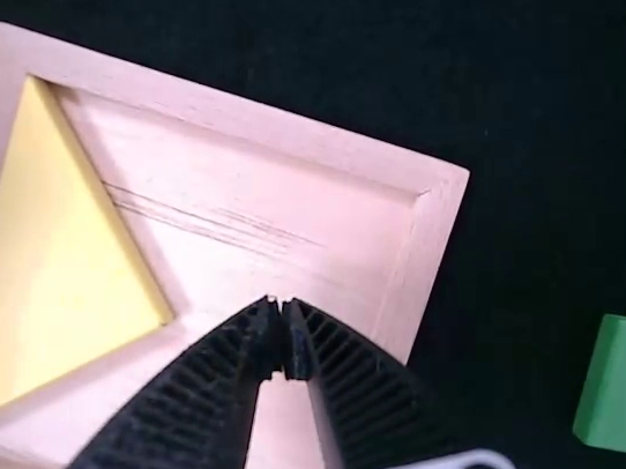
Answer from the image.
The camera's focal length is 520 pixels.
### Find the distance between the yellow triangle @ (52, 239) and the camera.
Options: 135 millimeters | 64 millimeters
135 millimeters

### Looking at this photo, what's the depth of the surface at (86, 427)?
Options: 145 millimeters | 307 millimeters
145 millimeters

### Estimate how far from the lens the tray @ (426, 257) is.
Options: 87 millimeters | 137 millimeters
137 millimeters

